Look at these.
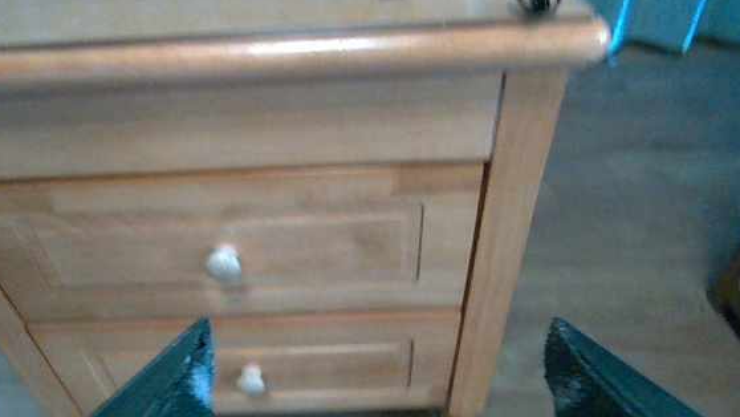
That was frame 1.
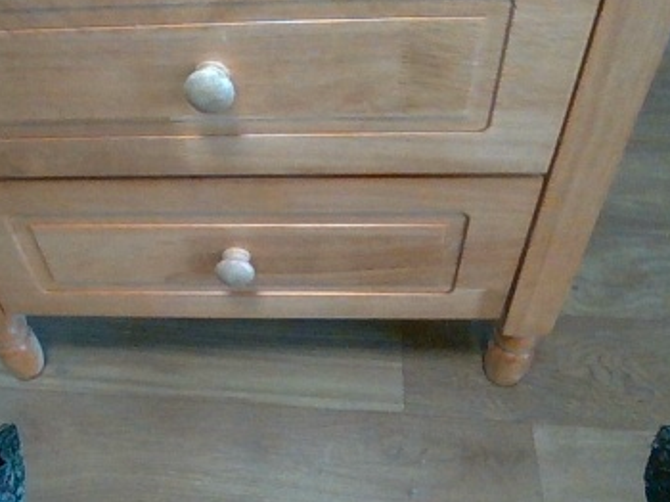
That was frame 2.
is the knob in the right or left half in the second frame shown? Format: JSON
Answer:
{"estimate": "left"}
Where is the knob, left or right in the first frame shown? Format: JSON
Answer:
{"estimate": "left"}
